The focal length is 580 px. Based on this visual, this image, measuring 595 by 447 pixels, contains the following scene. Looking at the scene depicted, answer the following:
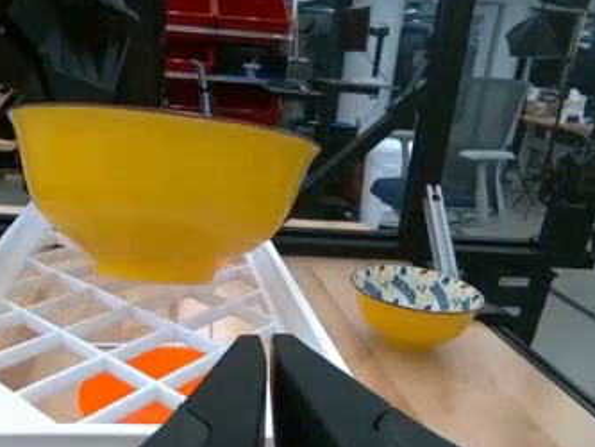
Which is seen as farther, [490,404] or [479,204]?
[479,204]

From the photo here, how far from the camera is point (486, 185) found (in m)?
3.135

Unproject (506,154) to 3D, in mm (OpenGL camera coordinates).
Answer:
(1013, 332, -3047)

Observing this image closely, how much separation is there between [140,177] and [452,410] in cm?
38.2

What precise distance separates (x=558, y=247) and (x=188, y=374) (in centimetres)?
83.0

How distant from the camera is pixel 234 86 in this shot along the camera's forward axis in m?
4.631

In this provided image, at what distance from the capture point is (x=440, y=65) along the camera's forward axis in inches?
30.69

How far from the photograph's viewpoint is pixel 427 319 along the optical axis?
51.6 centimetres

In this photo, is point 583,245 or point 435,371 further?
point 583,245

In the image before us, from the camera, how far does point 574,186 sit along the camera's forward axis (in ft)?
2.824

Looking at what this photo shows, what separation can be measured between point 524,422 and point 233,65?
453.6cm

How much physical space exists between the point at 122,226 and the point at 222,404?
0.107 meters

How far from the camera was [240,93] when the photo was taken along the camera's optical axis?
467.3 centimetres

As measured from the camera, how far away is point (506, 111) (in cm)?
306.1

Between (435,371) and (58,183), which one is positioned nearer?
(58,183)

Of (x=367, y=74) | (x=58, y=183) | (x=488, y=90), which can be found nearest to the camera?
(x=58, y=183)

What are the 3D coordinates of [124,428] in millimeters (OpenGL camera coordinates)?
(-46, -54, -144)

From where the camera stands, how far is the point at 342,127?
12.451ft

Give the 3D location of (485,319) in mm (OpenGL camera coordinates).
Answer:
(201, -106, -658)

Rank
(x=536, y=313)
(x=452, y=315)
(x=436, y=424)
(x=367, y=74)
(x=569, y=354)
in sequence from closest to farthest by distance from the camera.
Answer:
(x=436, y=424)
(x=452, y=315)
(x=536, y=313)
(x=569, y=354)
(x=367, y=74)

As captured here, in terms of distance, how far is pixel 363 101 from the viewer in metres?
3.812

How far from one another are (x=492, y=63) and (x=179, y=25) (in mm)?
2405

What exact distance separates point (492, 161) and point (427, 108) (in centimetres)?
242.7
